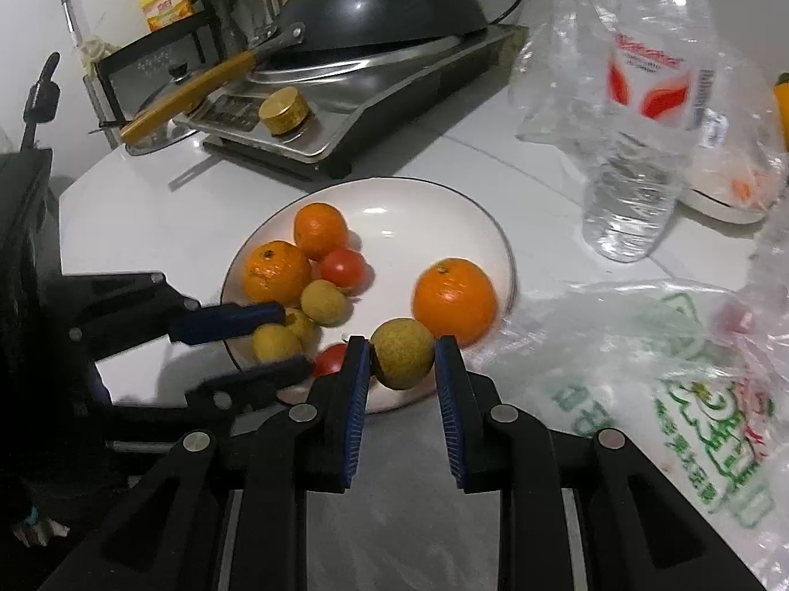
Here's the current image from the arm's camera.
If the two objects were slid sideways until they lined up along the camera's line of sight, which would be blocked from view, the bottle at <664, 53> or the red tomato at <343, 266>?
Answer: the red tomato
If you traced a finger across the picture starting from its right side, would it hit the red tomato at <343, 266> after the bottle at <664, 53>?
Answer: yes
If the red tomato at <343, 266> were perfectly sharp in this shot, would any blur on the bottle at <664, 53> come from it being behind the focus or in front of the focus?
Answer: in front of the focus
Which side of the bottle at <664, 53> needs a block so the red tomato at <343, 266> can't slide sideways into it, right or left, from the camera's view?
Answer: left
